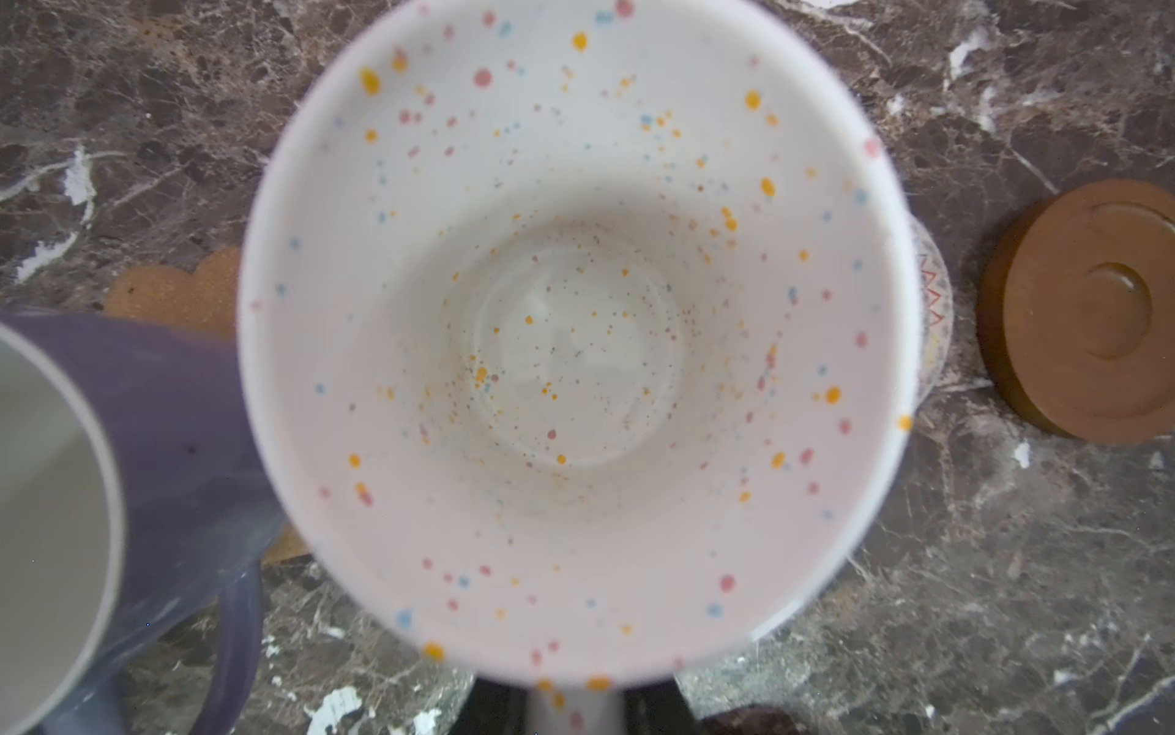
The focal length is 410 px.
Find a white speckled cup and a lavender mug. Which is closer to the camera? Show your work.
White speckled cup: pixel (581, 317), depth ~ 14.7 cm
Lavender mug: pixel (141, 511), depth ~ 8.6 cm
Compare the depths: 8.6 < 14.7
Answer: lavender mug
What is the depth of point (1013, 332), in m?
0.178
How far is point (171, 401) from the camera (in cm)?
10.0
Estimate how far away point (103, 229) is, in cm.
16.9
